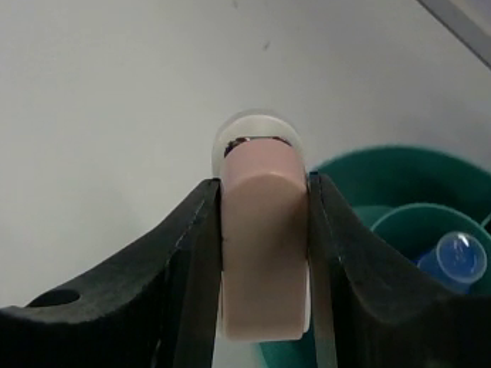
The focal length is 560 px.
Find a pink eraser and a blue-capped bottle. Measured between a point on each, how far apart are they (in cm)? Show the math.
Pink eraser: pixel (263, 240), depth: about 13.8 cm
Blue-capped bottle: pixel (454, 257), depth: about 19.0 cm
Offset across the image: about 6.5 cm
Depth offset = 19.0 - 13.8 = 5.2 cm
Distance = sqrt(offset across the image^2 + depth offset^2) = sqrt(6.5^2 + 5.2^2) = 8.3 cm
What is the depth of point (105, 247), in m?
0.339
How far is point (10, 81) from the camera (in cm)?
40.1
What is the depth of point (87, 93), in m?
0.401
